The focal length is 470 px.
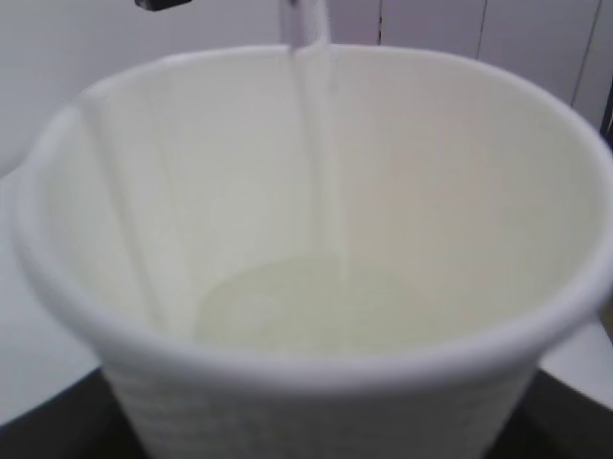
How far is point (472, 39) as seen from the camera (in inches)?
82.21

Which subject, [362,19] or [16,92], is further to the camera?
[362,19]

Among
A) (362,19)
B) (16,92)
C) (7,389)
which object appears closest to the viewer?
(7,389)

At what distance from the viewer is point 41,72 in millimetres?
593

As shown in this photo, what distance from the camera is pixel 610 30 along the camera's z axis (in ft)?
6.89

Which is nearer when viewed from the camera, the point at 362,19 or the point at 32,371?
the point at 32,371

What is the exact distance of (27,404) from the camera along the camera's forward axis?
283 mm

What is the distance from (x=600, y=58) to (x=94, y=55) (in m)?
2.28

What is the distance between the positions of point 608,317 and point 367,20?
6.111 feet

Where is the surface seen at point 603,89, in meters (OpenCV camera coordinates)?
(1.407, -0.591, 2.249)

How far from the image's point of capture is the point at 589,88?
224.3cm

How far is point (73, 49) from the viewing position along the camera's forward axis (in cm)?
62.4

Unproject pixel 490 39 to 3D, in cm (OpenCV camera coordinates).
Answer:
(81.1, -76.8, 209.0)

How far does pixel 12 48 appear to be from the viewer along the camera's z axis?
55.7 centimetres

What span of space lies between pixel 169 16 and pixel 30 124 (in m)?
0.30

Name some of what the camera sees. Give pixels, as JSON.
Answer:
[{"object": "stream", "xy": [321, 143]}, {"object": "cup", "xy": [306, 392]}]

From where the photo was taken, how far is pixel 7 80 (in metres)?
0.56

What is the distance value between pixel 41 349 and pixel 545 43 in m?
2.34
